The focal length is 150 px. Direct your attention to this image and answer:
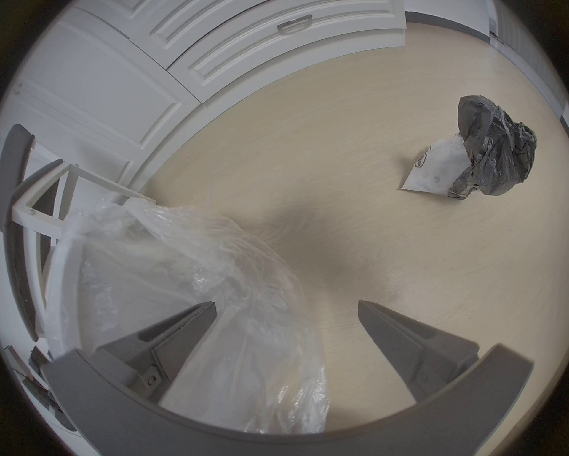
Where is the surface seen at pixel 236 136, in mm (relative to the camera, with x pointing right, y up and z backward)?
(-140, 265, -397)

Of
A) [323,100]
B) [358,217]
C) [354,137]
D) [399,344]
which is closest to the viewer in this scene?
[399,344]

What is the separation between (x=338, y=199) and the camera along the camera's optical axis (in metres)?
0.237

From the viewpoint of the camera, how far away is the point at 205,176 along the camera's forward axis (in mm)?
406

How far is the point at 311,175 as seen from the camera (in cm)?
26.7

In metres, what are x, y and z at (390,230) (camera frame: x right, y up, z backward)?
(0.152, -0.003, -0.195)

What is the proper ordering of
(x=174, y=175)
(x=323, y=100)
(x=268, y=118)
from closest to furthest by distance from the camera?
(x=323, y=100), (x=268, y=118), (x=174, y=175)

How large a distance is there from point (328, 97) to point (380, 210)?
312 millimetres

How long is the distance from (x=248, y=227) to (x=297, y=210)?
0.102 metres

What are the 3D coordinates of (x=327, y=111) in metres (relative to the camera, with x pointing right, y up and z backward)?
(0.099, 0.263, -0.289)

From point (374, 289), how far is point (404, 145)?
0.246m

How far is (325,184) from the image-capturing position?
0.252 m

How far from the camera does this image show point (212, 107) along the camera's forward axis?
0.454m

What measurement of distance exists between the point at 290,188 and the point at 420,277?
25.2 cm

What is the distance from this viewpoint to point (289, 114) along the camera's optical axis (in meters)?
0.334

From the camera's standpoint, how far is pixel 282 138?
0.319m

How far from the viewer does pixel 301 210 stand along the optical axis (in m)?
0.259

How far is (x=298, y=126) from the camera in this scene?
31.0 cm

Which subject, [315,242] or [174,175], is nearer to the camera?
[315,242]

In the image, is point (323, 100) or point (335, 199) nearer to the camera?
point (335, 199)

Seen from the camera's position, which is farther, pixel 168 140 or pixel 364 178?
pixel 168 140

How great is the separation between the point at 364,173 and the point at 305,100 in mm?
271

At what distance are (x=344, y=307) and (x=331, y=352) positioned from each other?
75 millimetres
